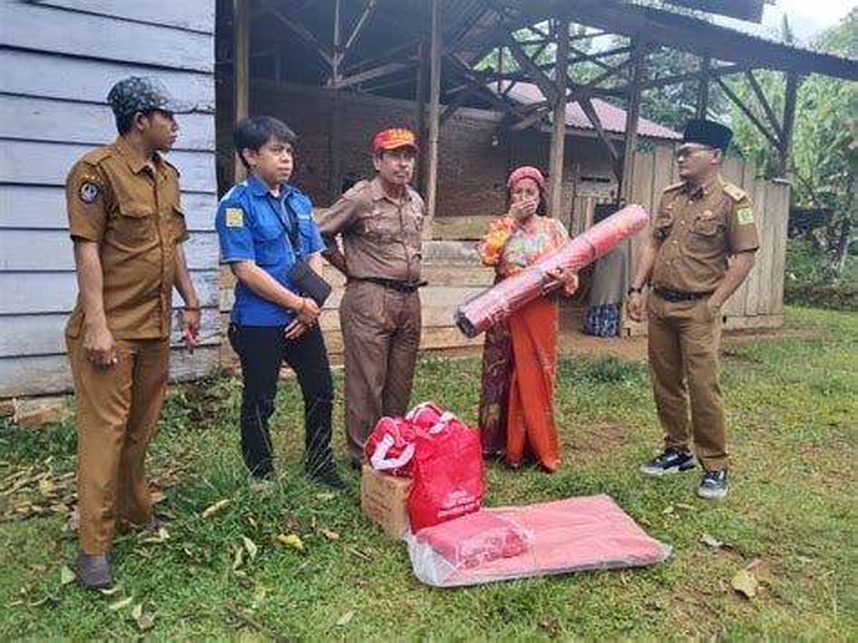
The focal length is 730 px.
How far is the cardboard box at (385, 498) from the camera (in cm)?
306.1
